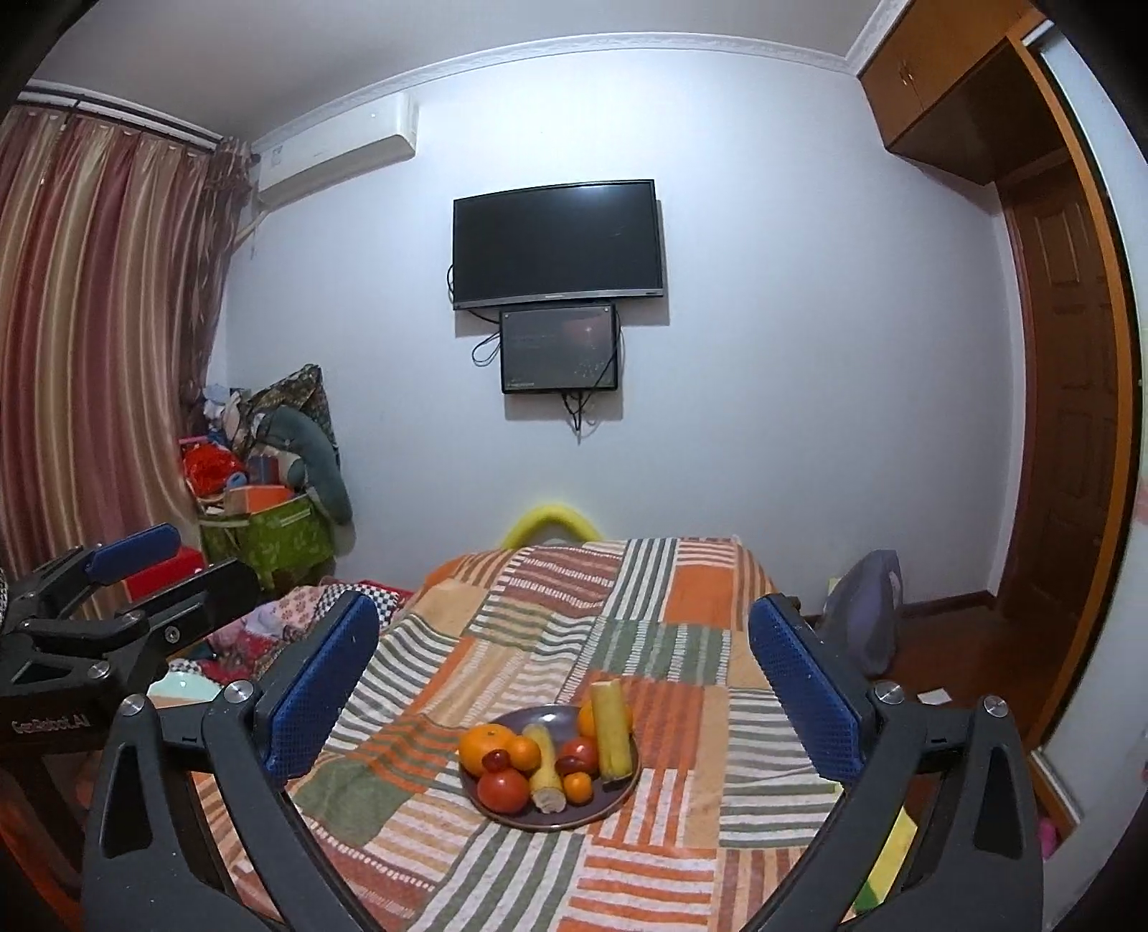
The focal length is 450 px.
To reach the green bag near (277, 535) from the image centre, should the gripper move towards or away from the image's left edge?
Towards
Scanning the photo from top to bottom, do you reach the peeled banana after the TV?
Yes
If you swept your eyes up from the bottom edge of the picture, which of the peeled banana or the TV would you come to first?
The peeled banana
